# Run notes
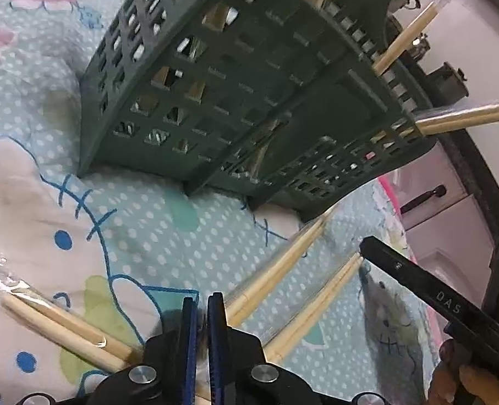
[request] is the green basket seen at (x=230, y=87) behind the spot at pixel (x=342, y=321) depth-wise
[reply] No
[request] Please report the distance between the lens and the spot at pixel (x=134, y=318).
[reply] Depth: 11.0 centimeters.
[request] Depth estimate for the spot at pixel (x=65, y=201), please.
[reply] Its depth is about 11.1 centimeters.
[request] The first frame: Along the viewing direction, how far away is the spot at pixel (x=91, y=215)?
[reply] 11.7 centimeters or so.
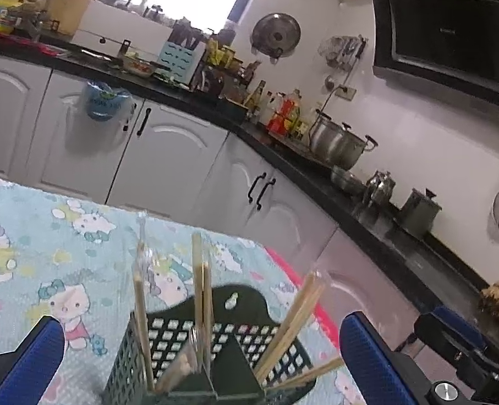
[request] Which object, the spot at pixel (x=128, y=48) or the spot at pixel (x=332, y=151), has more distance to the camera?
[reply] My answer is the spot at pixel (x=128, y=48).
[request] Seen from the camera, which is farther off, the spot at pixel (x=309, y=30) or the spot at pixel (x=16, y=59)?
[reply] That's the spot at pixel (x=309, y=30).
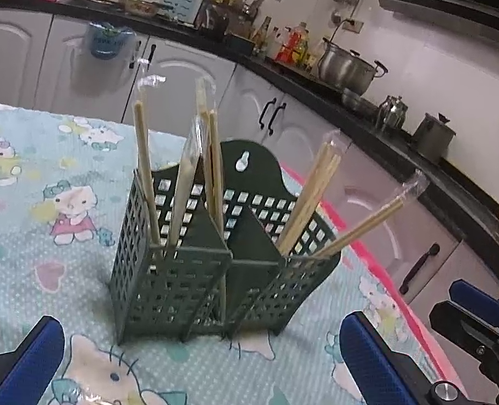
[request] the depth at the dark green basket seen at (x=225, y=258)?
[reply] About 23.1 centimeters.
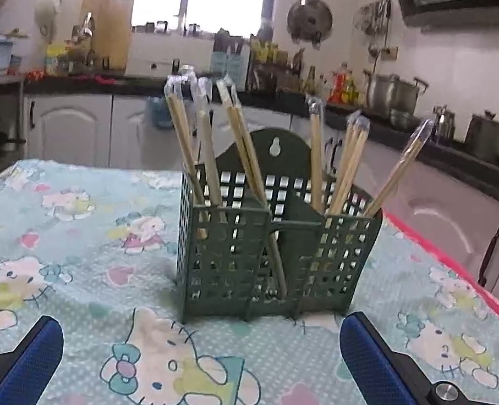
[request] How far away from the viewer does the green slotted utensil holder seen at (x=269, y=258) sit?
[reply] Around 28.2 centimeters.
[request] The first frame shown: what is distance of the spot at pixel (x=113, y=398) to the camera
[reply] The spot at pixel (x=113, y=398) sits about 6.4 centimeters away.
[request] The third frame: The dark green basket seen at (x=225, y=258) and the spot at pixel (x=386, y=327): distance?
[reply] About 31.3 centimeters, straight-line.
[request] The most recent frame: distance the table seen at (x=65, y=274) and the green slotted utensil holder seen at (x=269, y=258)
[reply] Roughly 19.9 centimeters in a straight line.
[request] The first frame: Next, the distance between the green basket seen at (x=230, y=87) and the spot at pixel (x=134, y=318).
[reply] It comes to 8.9 centimeters.
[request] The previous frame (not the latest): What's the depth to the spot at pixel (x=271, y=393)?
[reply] The depth is 26.2 centimeters.
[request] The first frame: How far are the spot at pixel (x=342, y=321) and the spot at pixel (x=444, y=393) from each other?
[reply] approx 11.0 centimeters
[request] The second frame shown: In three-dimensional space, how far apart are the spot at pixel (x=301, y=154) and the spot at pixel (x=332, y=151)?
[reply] Around 20.5 centimeters.
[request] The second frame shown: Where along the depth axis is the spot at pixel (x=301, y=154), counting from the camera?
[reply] 116.2 centimeters from the camera.
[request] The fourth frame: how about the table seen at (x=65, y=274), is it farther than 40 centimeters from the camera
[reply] No
